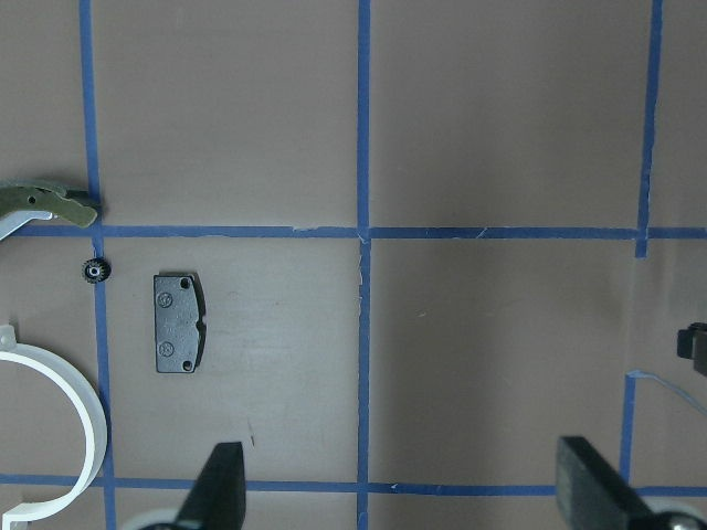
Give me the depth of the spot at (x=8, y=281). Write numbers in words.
Four hundred sixty-five millimetres
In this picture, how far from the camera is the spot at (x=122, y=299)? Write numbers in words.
Four hundred sixty-four millimetres
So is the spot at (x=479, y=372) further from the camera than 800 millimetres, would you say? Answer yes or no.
No
